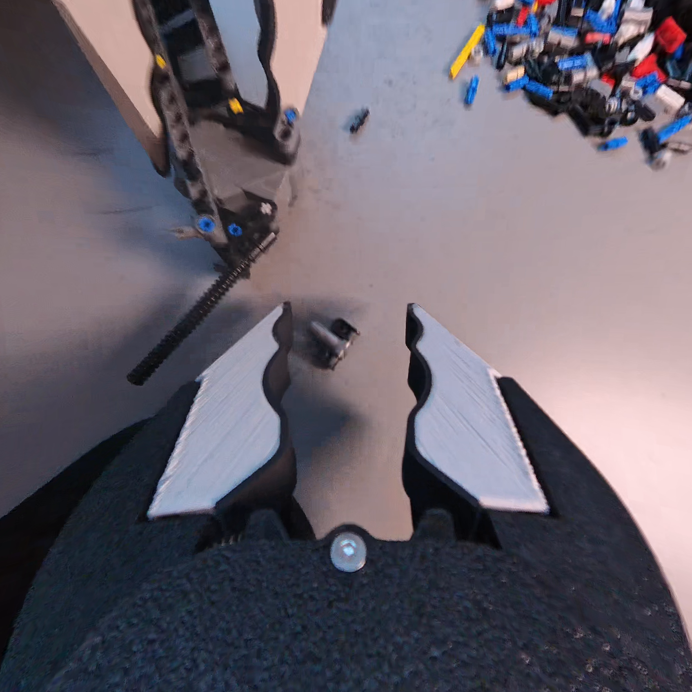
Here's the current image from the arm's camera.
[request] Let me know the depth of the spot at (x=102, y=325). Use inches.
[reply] approx. 6.8 inches
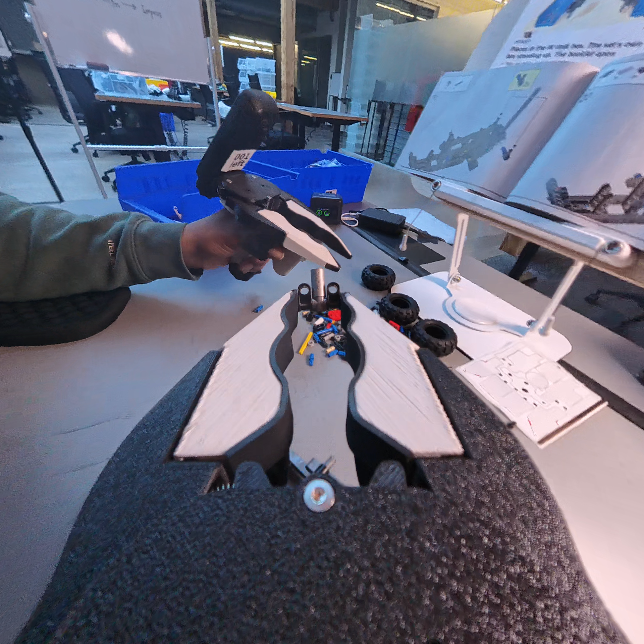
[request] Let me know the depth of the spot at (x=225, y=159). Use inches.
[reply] approx. 11.0 inches
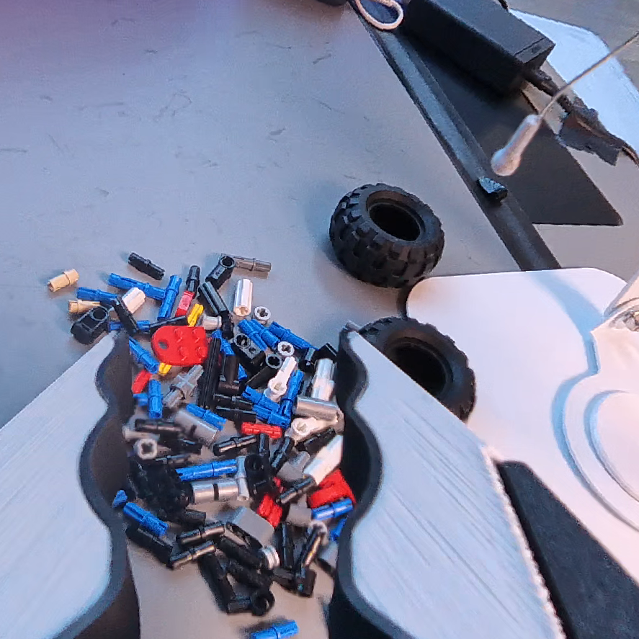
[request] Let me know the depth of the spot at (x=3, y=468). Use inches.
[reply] approx. 3.3 inches
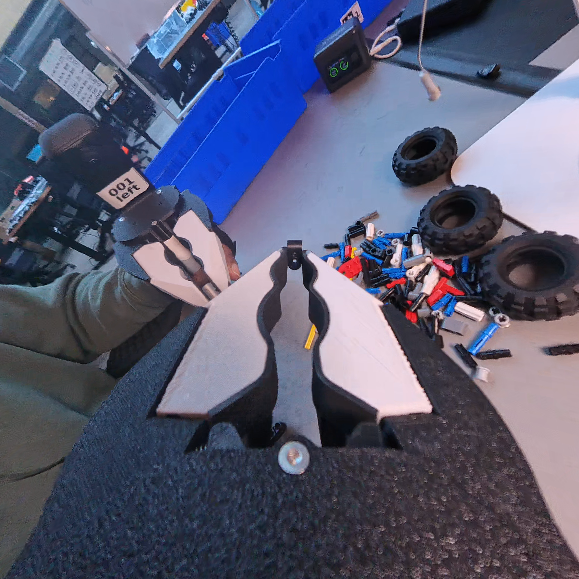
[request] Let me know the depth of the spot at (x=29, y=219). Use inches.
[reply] approx. 116.4 inches
